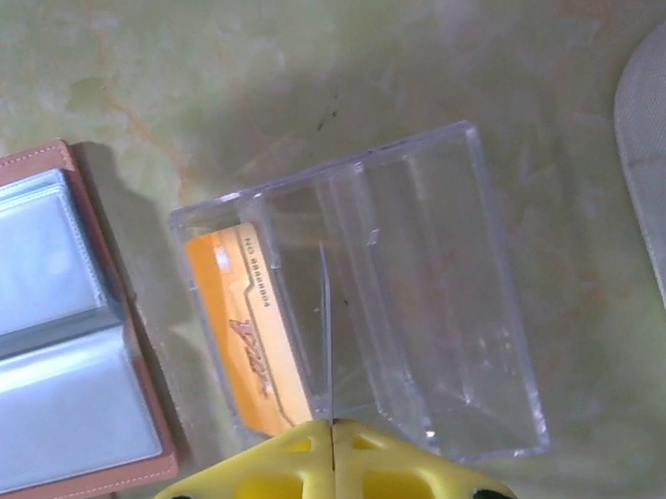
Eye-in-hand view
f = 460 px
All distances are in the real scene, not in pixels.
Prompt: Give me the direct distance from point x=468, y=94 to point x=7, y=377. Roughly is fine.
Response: Just about 235 millimetres.

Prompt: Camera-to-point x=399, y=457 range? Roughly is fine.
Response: The depth is 72 millimetres.

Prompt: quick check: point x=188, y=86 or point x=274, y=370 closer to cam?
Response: Closer: point x=274, y=370

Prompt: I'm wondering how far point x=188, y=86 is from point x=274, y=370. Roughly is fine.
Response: It comes to 123 millimetres.

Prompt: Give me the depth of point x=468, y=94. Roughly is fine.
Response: 189 millimetres or so.

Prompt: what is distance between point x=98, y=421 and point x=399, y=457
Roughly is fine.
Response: Roughly 179 millimetres in a straight line.

